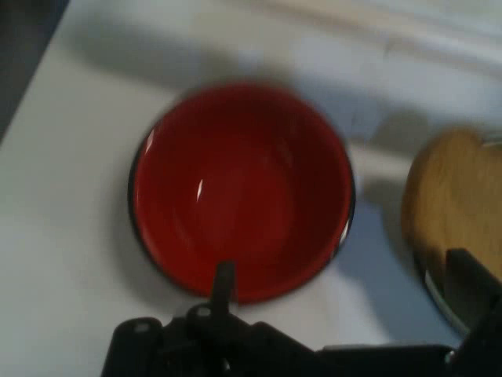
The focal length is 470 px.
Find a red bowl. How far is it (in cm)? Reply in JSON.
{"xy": [241, 188], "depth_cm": 37.6}
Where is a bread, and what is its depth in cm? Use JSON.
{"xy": [455, 204], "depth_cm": 30.8}
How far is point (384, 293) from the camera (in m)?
0.36
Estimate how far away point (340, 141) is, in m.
0.34
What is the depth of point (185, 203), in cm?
36.8
